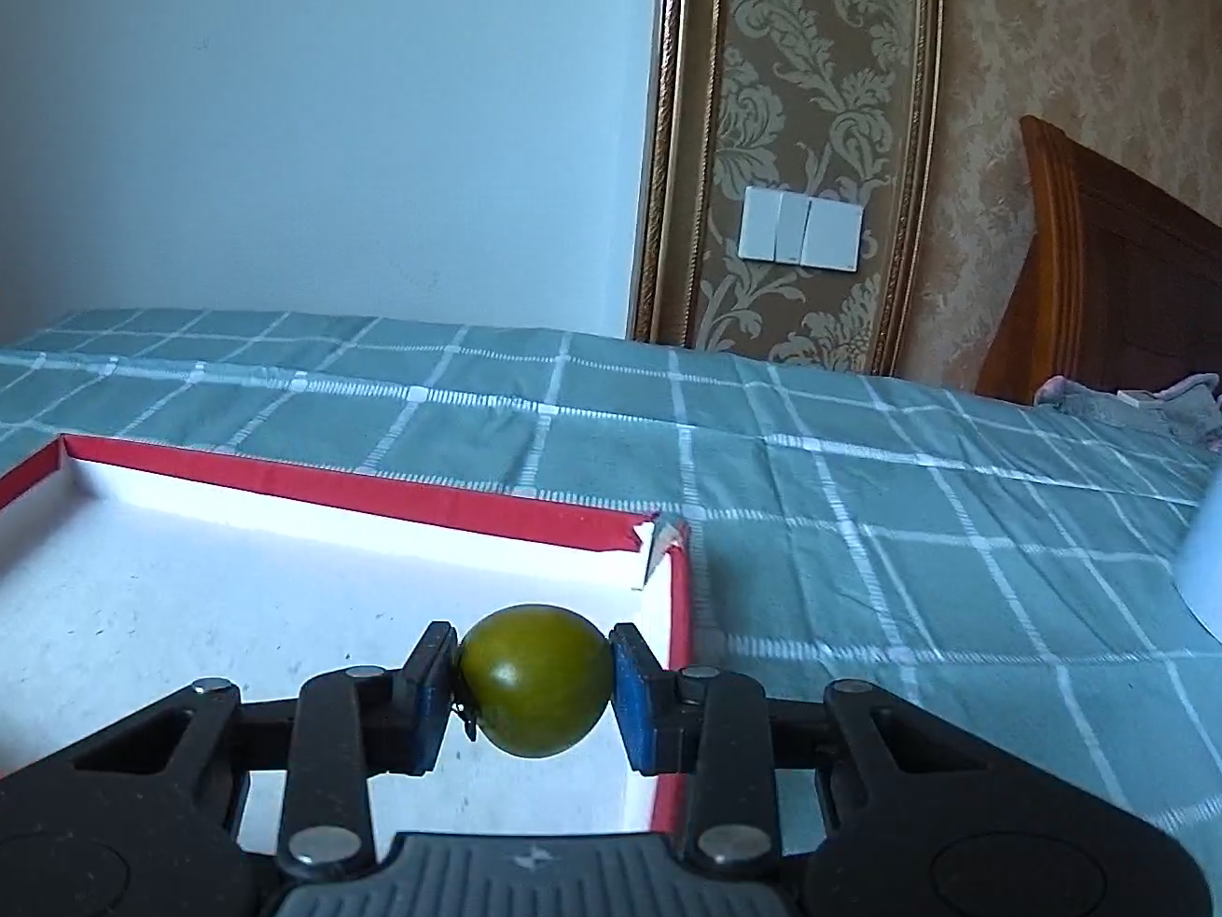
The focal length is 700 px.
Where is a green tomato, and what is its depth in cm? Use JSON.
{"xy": [535, 665], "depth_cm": 12.0}
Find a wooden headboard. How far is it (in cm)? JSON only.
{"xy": [1100, 244], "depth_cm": 78.2}
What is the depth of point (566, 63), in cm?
71.8
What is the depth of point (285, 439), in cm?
39.8
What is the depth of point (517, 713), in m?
0.120
